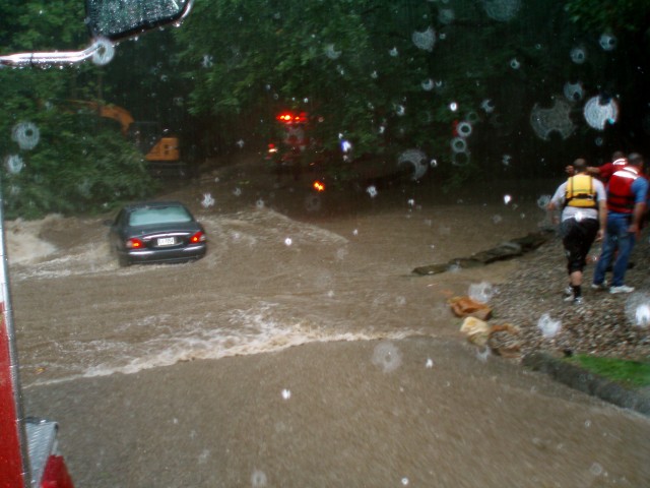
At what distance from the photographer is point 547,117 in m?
24.0

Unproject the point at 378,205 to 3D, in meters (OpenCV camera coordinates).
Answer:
(1.57, -1.12, 21.64)

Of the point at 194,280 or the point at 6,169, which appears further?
the point at 6,169

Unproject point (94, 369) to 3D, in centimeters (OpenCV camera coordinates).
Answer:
(-248, 135, 793)

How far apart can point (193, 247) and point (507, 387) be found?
31.0ft

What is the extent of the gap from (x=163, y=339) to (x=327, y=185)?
51.7 ft

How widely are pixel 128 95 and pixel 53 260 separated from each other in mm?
17669

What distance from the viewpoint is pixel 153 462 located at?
16.6 ft

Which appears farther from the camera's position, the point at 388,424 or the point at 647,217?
the point at 647,217

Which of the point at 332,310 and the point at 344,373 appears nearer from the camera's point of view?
the point at 344,373

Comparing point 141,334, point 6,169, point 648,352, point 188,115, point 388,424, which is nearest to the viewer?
point 388,424

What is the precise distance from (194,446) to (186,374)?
6.84ft

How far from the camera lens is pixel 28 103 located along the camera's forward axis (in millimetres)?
24812

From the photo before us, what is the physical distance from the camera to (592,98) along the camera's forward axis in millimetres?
21375

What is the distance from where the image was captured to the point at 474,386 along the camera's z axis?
6.35 metres

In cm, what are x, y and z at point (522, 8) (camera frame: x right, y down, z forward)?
(529, -629, 1970)

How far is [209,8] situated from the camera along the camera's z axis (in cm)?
1952

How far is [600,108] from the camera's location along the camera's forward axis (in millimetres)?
21125

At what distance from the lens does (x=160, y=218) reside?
15.4 m

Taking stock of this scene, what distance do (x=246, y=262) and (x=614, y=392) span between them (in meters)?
9.68

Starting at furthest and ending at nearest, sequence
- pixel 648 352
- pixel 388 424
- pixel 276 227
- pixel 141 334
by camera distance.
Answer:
pixel 276 227, pixel 141 334, pixel 648 352, pixel 388 424

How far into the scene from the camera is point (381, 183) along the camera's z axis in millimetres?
24359

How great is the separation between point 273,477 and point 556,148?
22.6 meters
